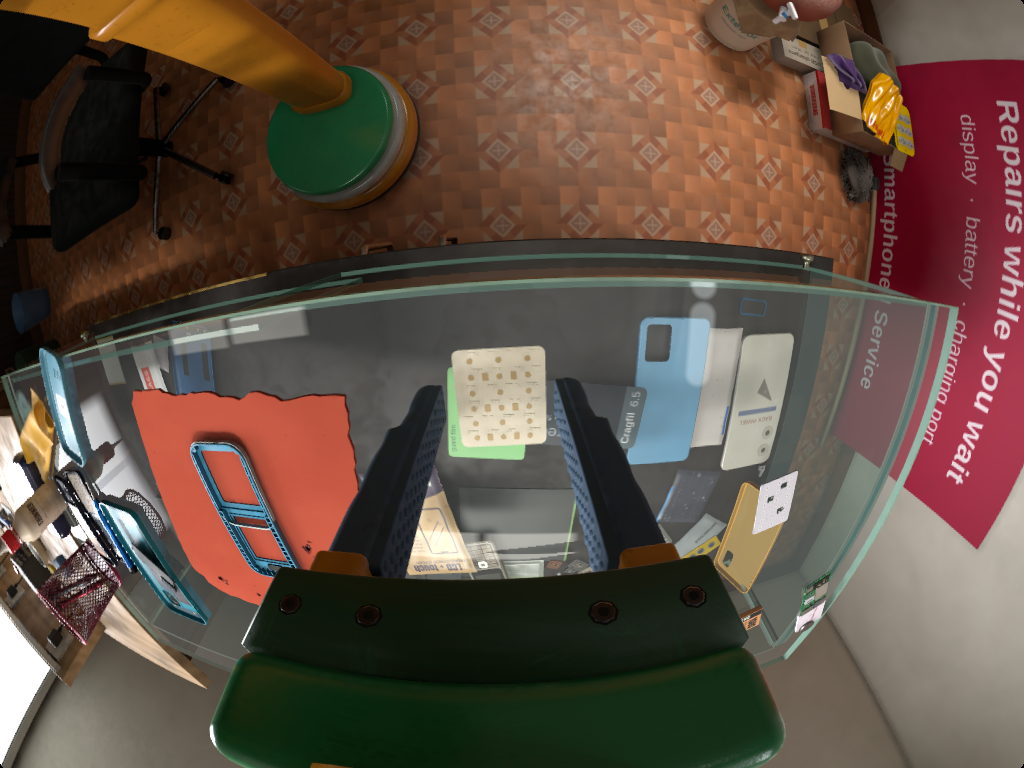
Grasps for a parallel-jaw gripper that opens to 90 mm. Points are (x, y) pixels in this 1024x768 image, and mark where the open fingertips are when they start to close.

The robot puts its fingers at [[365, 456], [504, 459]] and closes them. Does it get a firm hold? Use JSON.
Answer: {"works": false, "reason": "misses"}

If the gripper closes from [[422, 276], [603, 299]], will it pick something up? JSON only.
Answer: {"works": false, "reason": "misses"}

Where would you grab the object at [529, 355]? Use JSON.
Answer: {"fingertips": [[441, 376], [560, 372]]}

